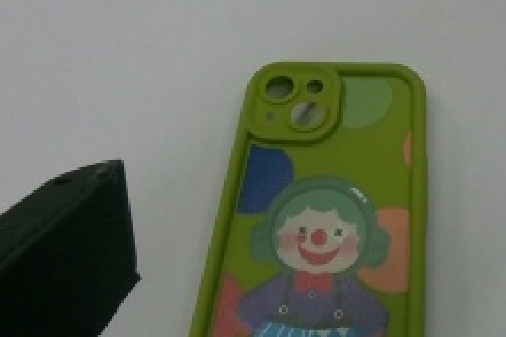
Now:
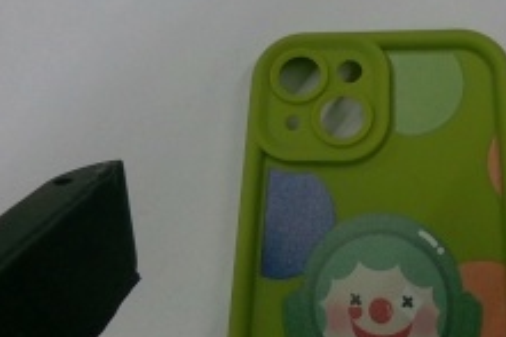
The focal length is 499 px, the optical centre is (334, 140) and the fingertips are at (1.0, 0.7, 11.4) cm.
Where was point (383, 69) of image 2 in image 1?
[337, 86]
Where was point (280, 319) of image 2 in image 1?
[247, 241]
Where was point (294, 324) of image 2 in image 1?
[257, 245]
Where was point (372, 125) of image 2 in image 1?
[325, 119]
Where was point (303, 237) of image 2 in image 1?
[270, 188]
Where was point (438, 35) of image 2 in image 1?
[377, 67]
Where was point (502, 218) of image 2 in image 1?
[410, 182]
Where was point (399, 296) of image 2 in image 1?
[333, 229]
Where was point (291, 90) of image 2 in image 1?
[273, 97]
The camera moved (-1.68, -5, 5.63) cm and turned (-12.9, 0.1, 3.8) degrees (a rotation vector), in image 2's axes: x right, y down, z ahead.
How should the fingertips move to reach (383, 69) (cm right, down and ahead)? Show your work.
In image 1: (337, 86)
Lens distortion: small
With the camera's turn undone = (337, 86) rotated by (12.9, -0.1, -3.8) degrees = (329, -33)
Disparity in y = -33 - 69 = -102 px
Pixels from centre = -33 - 140 = -173 px
Depth = (focal length * move down - pixels from centre * move ahead) / disparity = (499 * (-5) - (-173) * 5.63) / (-102) = (-2495 - (-973.99)) / (-102) = -1521.01 / (-102) = 14.9 cm
Right of the camera = (x - centre x) * depth / focal length = (383 - 334) * 14.9 / 499 = 1.5 cm
Down from the camera = (y - centre y) * depth / focal length = (69 - 140) * 14.9 / 499 = -2.1 cm
From the fingertips = (right, down, depth) - fingertips = (1.5, -2.1, 14.9) - (1.0, 0.7, 11.4) = (0.5, -2.8, 3.5) cm
Between the fingers? no
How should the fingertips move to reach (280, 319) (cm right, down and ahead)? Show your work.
In image 1: (247, 241)
Lens distortion: small
With the camera's turn undone = (247, 241) rotated by (12.9, -0.1, -3.8) degrees = (251, 133)
Disparity in y = 133 - 319 = -186 px
Pixels from centre = 133 - 140 = -7 px
Depth = (focal length * move down - pixels from centre * move ahead) / disparity = (499 * (-5) - (-7) * 5.63) / (-186) = (-2495 - (-39.41)) / (-186) = -2455.59 / (-186) = 13.2 cm
Right of the camera = (x - centre x) * depth / focal length = (280 - 334) * 13.2 / 499 = -1.4 cm
Down from the camera = (y - centre y) * depth / focal length = (319 - 140) * 13.2 / 499 = 4.7 cm
From the fingertips = (right, down, depth) - fingertips = (-1.4, 4.7, 13.2) - (1.0, 0.7, 11.4) = (-2.4, 4.0, 1.8) cm
Between the fingers? no
